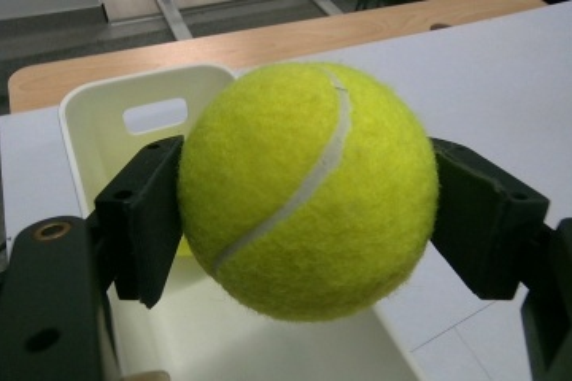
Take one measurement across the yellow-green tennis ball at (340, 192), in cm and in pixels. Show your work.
Physical size: about 6.7 cm
Endpoints: (178, 192), (437, 192)
Size in the image = 437 - 178 = 259 px
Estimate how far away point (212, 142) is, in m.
0.08
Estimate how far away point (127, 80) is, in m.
0.20
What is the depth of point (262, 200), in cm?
7.5
